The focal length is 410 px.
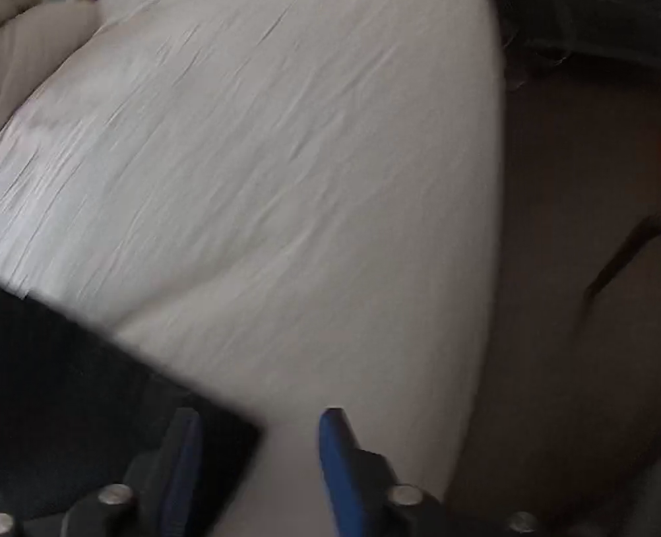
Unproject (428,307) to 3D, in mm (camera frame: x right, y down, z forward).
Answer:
(37, 14, 151)

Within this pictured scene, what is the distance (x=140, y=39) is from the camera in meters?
0.513

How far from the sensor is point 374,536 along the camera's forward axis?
0.217ft

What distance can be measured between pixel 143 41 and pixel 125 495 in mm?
625

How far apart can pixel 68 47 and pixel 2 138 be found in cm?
28.0

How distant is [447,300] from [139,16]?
2.647 feet

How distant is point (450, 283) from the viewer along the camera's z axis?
0.509 ft

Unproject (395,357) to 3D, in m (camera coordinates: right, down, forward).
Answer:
(0.024, 0.031, 0.143)

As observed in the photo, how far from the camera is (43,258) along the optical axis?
0.259 meters

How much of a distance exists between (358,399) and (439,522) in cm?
7.2

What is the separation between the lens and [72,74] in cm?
58.0

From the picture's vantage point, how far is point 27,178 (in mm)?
390

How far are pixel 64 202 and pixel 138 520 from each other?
326 millimetres

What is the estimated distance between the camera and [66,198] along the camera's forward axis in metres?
0.302

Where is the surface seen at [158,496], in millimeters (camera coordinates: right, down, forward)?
(-34, 47, 69)

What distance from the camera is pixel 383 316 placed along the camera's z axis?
0.153 meters

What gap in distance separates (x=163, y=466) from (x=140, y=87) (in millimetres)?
426

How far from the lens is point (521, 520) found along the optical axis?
0.069 meters
